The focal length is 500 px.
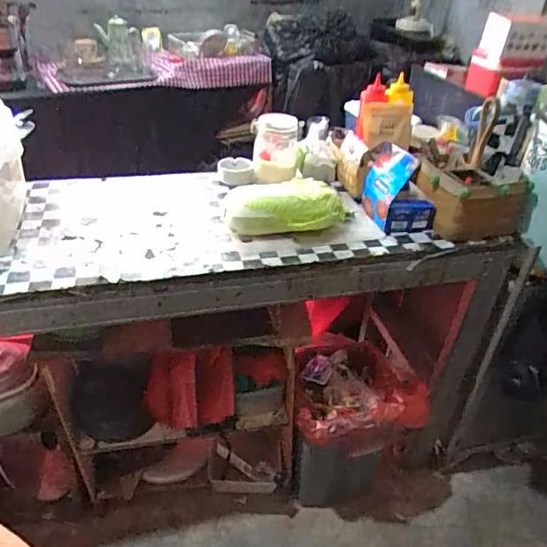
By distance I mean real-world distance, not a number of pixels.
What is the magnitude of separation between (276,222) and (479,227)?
0.472 m

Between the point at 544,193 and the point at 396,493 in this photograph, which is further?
the point at 396,493

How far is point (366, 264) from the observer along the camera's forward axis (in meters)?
1.043

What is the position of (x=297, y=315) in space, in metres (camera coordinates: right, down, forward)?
(0.053, 0.093, 1.106)

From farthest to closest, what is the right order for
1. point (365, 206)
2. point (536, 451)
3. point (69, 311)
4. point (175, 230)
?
point (536, 451) → point (365, 206) → point (175, 230) → point (69, 311)

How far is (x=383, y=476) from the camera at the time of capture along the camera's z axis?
1.552 metres

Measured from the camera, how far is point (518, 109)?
4.066ft

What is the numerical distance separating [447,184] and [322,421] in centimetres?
62.4

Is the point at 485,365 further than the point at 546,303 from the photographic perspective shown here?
Yes

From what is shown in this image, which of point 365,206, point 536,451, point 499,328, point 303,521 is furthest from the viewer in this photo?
point 536,451

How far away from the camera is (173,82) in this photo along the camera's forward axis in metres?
2.358

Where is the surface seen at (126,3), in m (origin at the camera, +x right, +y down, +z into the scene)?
(-0.628, -1.153, 2.132)

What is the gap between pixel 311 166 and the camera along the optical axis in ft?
4.315

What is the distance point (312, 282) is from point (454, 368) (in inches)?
24.09

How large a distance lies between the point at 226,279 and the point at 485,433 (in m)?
1.014

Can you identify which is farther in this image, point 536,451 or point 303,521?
point 536,451

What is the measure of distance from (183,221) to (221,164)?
0.244 m

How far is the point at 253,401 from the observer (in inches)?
49.96

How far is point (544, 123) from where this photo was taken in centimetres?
108.8

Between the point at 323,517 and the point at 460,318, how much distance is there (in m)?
0.698

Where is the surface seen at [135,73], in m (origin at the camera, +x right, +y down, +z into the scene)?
(-0.638, -0.921, 2.304)

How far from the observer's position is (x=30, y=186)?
1.128 meters

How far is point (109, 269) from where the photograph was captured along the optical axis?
925 millimetres
